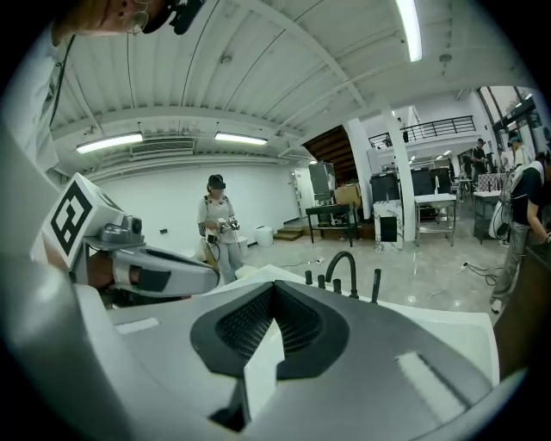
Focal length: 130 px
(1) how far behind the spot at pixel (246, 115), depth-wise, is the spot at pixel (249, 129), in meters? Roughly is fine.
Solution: 0.5 metres
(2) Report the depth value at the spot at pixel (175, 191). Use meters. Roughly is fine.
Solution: 2.8 metres
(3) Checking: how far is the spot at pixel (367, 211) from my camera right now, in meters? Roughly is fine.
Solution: 2.6 metres
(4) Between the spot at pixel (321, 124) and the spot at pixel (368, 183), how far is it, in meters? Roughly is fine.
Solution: 1.9 metres
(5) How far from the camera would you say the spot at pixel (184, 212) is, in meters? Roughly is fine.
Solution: 2.9 metres
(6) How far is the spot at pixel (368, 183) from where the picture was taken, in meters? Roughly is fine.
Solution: 2.9 metres
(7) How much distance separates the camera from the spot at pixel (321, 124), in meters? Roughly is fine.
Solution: 2.6 metres
